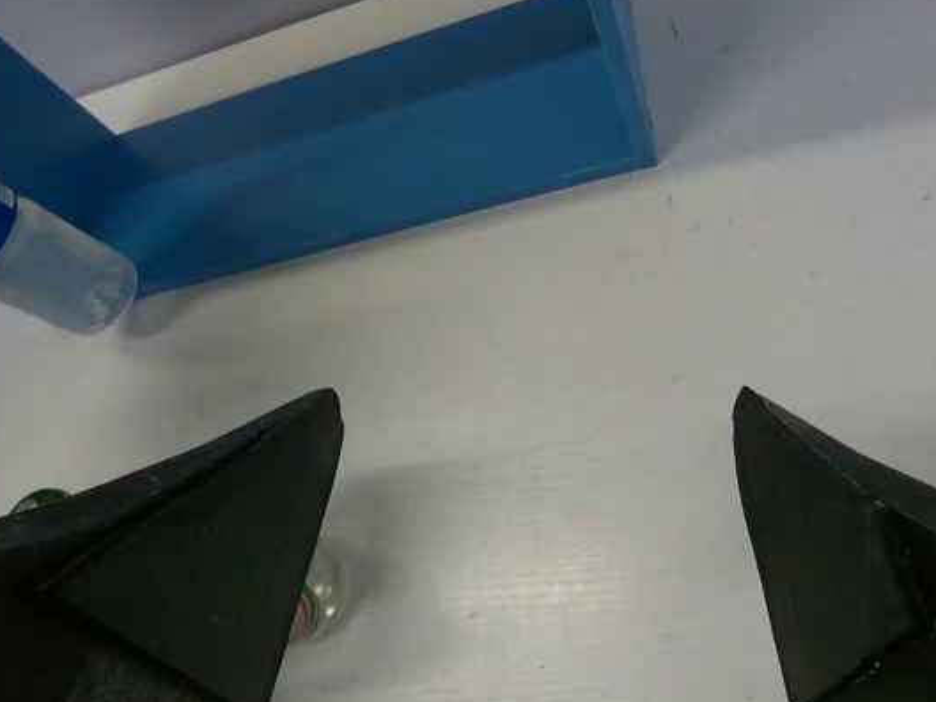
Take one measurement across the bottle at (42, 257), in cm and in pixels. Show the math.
Actual size ≈ 6.3 cm
Edge pixels: (16, 306), (62, 222)
Size in pixels = √((62 - 16)² + (306 - 222)²) = 96 px
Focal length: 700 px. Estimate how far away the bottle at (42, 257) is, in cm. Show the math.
Depth = focal length · actual size / size in pixels = 700 · 6.3 / 96 = 45.9 cm
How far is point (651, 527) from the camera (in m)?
0.349
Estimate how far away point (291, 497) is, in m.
0.123
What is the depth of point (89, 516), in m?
0.080
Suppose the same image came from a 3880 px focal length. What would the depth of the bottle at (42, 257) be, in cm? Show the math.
Depth = focal length · actual size / size in pixels = 3880 · 6.3 / 96 = 254.6 cm
